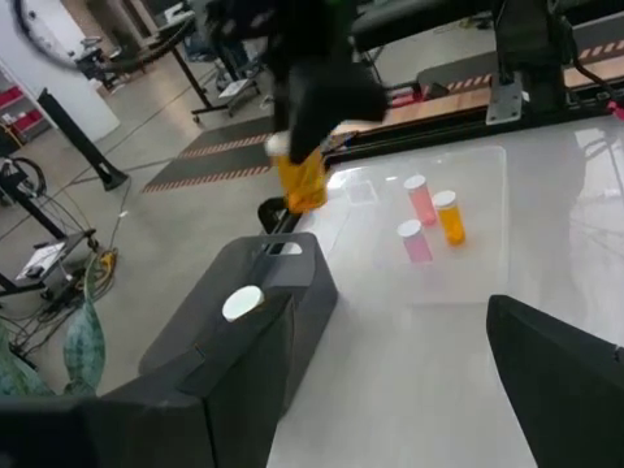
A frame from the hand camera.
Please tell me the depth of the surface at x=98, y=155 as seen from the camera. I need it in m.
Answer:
3.999 m
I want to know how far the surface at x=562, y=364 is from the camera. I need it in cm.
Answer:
6.9 cm
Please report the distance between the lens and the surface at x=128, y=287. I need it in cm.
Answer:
259.2 cm
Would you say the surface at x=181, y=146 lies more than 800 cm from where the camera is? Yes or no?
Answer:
No
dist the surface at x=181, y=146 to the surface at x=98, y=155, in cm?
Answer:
71.6 cm
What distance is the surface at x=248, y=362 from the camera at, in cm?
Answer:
7.4 cm
